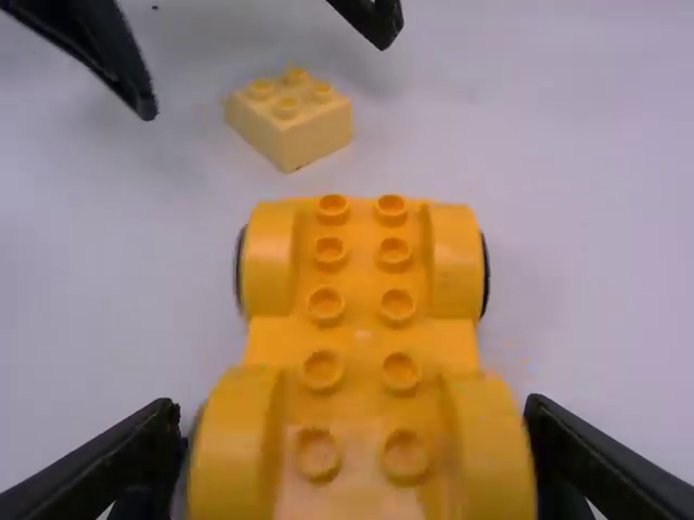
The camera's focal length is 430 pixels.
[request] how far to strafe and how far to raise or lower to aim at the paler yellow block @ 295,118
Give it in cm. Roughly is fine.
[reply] Left by 2 cm, up by 5 cm.
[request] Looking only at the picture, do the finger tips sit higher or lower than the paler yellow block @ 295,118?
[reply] Lower.
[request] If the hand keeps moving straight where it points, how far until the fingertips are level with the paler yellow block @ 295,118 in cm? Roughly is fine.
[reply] 9 cm.
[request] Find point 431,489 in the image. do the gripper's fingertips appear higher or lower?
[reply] Higher.
